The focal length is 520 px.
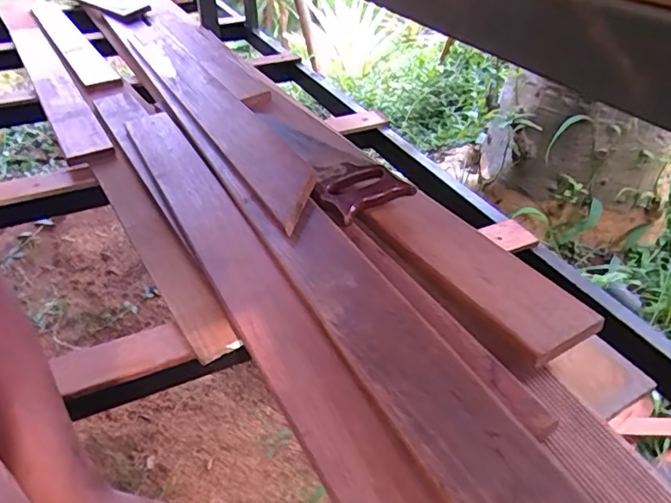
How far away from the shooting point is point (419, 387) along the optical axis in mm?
479

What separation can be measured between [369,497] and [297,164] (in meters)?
0.48

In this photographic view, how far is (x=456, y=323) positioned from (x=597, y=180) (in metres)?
1.25

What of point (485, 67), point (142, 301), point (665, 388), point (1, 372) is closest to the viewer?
point (1, 372)

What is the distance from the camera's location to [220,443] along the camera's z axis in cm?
137.6

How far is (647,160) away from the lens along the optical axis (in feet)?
5.17

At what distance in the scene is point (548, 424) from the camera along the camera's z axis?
0.45 metres

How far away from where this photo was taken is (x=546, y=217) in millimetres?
1657

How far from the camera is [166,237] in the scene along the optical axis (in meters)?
0.79

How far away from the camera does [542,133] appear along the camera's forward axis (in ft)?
5.15

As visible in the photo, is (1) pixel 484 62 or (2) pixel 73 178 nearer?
(2) pixel 73 178

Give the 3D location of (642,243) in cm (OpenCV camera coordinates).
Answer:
(97.6, -2.6, 166.5)

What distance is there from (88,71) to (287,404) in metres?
1.18

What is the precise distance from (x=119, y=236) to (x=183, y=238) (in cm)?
154.5

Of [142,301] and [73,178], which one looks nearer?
[73,178]

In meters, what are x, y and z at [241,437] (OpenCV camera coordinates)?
(-0.249, 0.495, 1.388)

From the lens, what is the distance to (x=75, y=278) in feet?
6.32

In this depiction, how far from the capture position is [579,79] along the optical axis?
0.36 m

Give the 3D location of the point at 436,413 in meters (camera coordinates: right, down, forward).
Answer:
(0.088, 0.142, 0.459)

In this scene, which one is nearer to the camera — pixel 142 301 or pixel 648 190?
pixel 648 190

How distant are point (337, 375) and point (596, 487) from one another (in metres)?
0.25

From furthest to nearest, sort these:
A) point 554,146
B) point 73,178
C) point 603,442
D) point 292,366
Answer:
point 554,146 > point 73,178 > point 292,366 > point 603,442

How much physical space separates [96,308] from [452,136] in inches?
64.65
